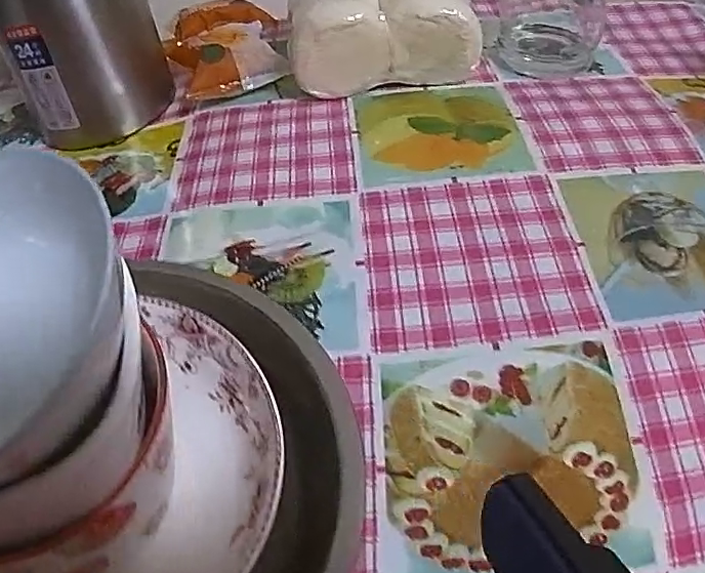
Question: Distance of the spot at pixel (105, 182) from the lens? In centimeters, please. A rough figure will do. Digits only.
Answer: 43

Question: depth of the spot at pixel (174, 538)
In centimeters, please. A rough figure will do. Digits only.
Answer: 21

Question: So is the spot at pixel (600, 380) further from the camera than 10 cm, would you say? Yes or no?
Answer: yes

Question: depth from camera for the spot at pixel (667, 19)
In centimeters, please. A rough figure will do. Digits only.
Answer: 53

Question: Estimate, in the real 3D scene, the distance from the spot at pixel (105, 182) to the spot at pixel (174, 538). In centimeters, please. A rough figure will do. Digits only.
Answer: 30

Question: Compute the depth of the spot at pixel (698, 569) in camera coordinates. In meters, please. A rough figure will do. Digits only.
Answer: 0.22

